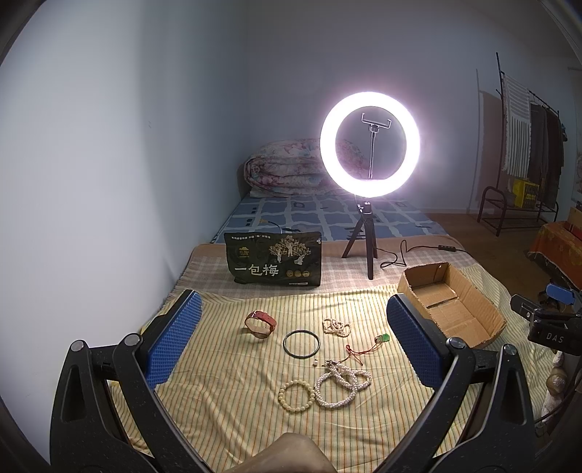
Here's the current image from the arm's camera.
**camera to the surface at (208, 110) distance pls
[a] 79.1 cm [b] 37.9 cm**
[a] 79.1 cm

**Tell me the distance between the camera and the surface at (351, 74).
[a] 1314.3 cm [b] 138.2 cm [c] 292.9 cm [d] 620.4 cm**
[b] 138.2 cm

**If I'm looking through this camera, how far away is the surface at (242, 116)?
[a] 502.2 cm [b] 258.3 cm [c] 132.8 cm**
[c] 132.8 cm

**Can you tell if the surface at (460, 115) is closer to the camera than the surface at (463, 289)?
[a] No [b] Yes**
[a] No

